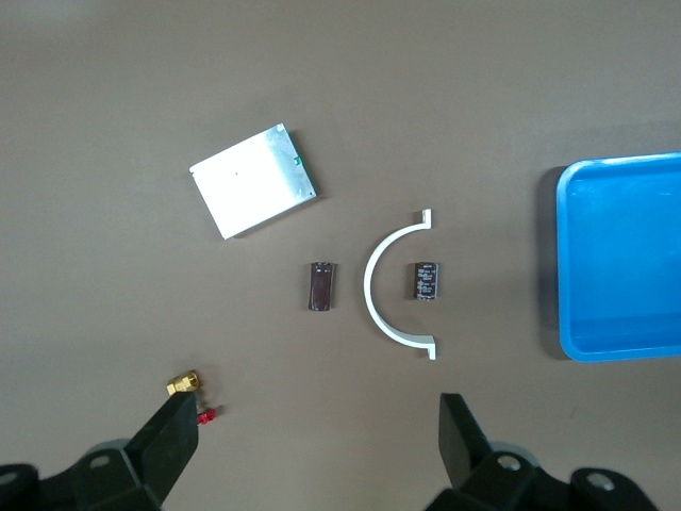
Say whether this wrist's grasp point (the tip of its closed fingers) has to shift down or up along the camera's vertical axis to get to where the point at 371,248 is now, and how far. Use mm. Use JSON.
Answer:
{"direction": "up", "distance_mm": 78}

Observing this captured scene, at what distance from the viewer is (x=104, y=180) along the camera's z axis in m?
0.550

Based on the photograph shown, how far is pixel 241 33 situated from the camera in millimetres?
528

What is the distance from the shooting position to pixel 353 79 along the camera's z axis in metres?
0.533

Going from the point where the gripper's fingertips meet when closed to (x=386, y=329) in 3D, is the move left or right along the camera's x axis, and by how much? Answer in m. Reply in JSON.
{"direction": "right", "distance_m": 0.067}

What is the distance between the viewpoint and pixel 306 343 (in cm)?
57.4

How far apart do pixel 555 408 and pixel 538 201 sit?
29.3cm

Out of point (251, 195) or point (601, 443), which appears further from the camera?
point (601, 443)

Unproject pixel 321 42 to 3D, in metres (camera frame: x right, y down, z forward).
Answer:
(-0.028, -0.280, 0.528)

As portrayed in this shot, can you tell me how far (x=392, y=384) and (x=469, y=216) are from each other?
256 mm

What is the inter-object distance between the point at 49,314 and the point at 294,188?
1.285 feet

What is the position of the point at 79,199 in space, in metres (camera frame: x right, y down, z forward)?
(-0.358, -0.082, 0.553)

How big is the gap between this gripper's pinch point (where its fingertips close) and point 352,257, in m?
0.402

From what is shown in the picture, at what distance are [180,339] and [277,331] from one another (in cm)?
13.7

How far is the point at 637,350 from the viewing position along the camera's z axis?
1.760 feet

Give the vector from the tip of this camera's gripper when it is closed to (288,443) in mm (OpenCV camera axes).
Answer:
(-69, 202, 427)

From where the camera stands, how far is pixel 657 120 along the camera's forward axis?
1.754ft

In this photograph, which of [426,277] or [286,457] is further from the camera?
[286,457]

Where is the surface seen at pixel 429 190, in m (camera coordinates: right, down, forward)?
(0.114, -0.093, 0.548)

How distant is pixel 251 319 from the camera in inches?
22.48

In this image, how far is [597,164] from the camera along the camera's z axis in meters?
0.510

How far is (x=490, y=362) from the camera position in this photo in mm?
575

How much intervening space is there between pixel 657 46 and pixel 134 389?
837mm

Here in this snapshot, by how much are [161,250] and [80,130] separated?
7.46 inches

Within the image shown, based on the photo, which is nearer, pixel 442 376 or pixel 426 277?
pixel 426 277
